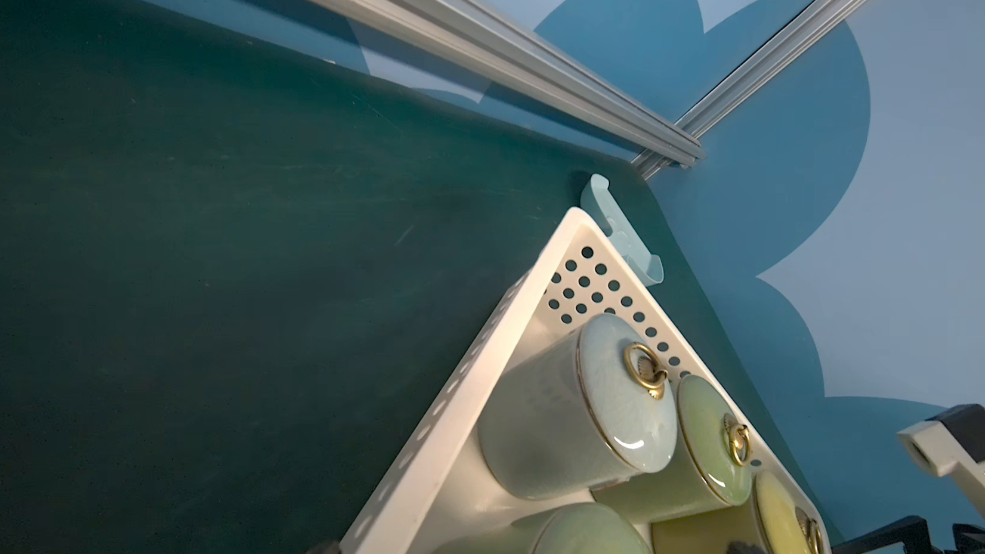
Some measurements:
Which way should the green canister near (x=703, y=480) be pushed to move it toward the nearest side edge of the photo, left or right?

right

If I add a logo on one half, which half keeps it off the green canister near (x=703, y=480), left or right?

left

